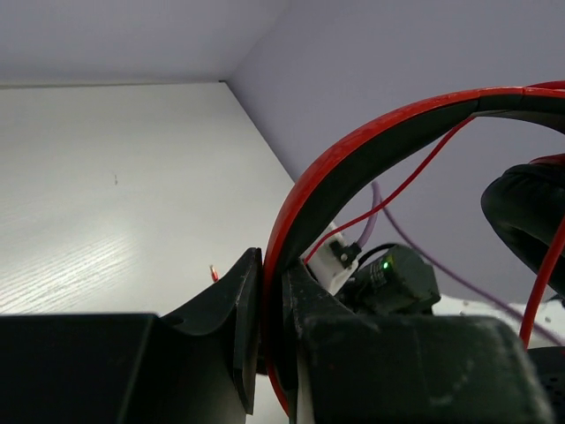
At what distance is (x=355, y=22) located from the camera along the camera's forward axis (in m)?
0.742

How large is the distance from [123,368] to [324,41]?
868mm

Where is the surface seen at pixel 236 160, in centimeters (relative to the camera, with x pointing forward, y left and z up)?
(81.0, 11.4, 13.3)

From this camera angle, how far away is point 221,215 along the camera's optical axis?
0.691 metres

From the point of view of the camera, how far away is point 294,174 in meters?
0.937

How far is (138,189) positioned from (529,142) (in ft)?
2.381

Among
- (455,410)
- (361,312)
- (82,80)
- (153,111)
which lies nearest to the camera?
(455,410)

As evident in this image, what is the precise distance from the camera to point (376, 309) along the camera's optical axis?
35.4cm

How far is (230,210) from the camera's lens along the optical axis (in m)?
0.719

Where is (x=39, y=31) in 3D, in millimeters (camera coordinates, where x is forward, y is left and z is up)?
(486, 349, 263)

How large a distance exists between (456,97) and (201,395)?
116 millimetres

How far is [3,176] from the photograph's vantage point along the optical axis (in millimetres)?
457

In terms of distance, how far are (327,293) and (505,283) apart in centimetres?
82.6

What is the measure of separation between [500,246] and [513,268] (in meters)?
0.056

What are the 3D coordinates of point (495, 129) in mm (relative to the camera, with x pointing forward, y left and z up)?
(672, -414, 172)

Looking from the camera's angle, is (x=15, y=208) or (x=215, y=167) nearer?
(x=15, y=208)

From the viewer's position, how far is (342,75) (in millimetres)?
792

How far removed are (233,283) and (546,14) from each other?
762 millimetres

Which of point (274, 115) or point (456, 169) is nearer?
point (456, 169)

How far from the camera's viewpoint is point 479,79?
661mm

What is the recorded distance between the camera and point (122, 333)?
1.42 inches

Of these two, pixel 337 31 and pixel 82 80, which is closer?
pixel 82 80

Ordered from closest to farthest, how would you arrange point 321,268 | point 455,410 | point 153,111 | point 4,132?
point 455,410
point 321,268
point 4,132
point 153,111
